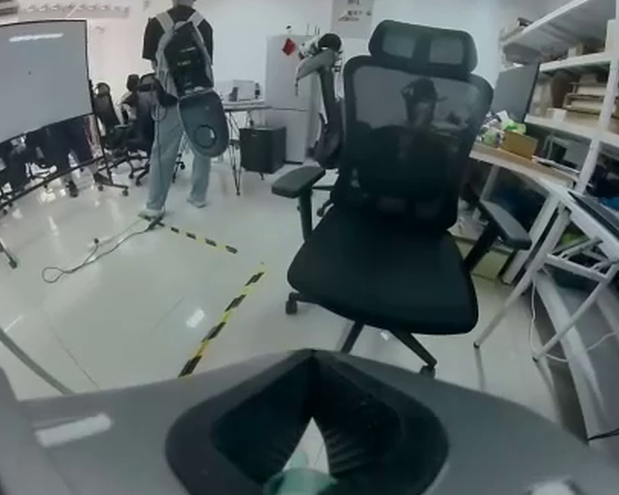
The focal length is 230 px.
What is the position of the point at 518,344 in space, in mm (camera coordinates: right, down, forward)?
(1029, 490, 853)

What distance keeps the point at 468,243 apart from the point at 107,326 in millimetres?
1943

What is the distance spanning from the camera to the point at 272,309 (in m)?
1.03

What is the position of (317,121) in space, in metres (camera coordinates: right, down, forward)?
(0.096, -1.666, 2.804)

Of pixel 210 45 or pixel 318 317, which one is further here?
pixel 210 45

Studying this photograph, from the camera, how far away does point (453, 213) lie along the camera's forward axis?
74.8 cm

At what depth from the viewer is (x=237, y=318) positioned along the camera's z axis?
979 millimetres

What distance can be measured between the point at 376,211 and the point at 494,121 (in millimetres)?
1135

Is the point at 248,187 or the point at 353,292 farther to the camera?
the point at 248,187

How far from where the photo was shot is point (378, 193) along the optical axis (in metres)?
0.81

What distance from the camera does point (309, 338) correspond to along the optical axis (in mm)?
920

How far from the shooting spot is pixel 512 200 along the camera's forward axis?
1.67 metres

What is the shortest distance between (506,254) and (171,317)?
1.83 meters

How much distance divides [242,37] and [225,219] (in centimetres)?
282.6

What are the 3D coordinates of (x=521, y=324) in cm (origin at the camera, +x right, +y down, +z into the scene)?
(114.4, 42.8, 94.6)

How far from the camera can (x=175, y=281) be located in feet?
3.66

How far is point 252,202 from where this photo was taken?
1899 millimetres

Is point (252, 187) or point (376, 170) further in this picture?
point (252, 187)

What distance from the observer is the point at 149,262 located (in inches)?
48.02

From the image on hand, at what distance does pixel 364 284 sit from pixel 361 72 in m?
0.71

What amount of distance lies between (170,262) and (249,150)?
1609 mm

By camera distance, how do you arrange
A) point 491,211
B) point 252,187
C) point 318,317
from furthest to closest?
point 252,187 > point 318,317 > point 491,211

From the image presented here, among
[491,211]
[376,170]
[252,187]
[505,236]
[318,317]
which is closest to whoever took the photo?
[505,236]
